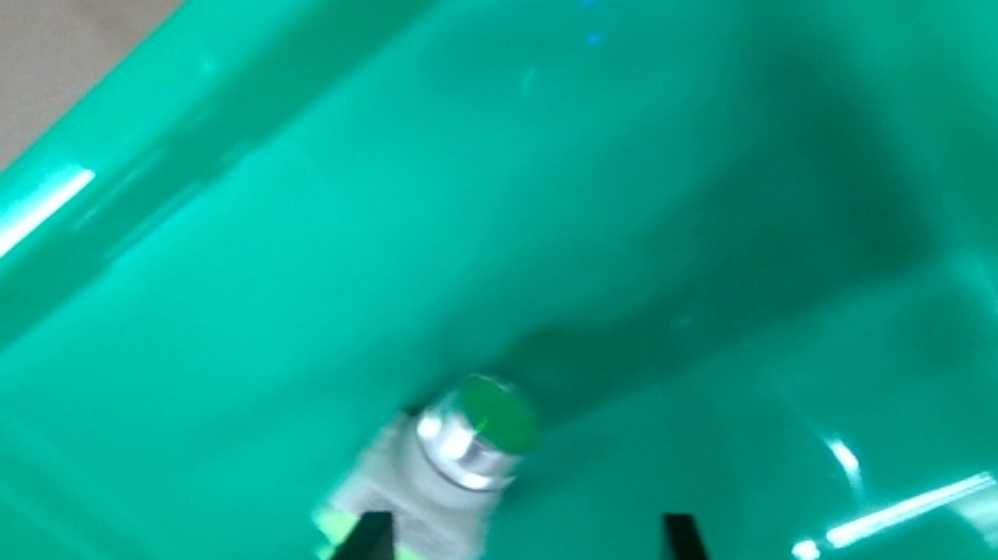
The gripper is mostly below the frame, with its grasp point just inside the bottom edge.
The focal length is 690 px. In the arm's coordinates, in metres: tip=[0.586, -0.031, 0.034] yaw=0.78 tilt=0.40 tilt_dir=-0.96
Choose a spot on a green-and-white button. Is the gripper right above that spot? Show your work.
Green-and-white button: pixel (453, 465)
Going straight down, the gripper lands at: (544, 430)
Offset right in the picture ≈ -0.022 m
Offset up in the picture ≈ 0.006 m (measured in the arm's xy plane; from this camera angle, the point appears below the landing spot)
Picture right, in the arm's axes = (cos(yaw), sin(yaw)) = (cos(0.78), sin(0.78)) = (0.711, 0.703)
Picture up, in the arm's axes = (-sin(yaw), cos(yaw)) = (-0.703, 0.711)
Move = offset right × picture right + offset up × picture up = -0.022 × (0.711, 0.703) + 0.006 × (-0.703, 0.711) = (-0.020, -0.011) m
New position = tip + move = (0.586, -0.031) + (-0.020, -0.011) = (0.566, -0.042) m
Length of the move = √((-0.020)² + (-0.011)²) = 0.023 m
Lined up (within 0.02 m)? 0.023 ≥ 0.02, so no
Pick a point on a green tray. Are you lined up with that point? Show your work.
Green tray: pixel (744, 122)
Going straight down, the gripper lands at: (544, 430)
Offset right in the picture ≈ 0.050 m
Offset up in the picture ≈ 0.091 m
Picture right, in the arm's axes = (cos(yaw), sin(yaw)) = (cos(0.78), sin(0.78)) = (0.711, 0.703)
Picture up, in the arm's axes = (-sin(yaw), cos(yaw)) = (-0.703, 0.711)
Move = offset right × picture right + offset up × picture up = 0.050 × (0.711, 0.703) + 0.091 × (-0.703, 0.711) = (-0.028, 0.100) m
New position = tip + move = (0.586, -0.031) + (-0.028, 0.100) = (0.558, 0.069) m
Length of the move = √((-0.028)² + 0.100²) = 0.104 m
Lined up (within 0.02 m)? 0.104 ≥ 0.02, so no
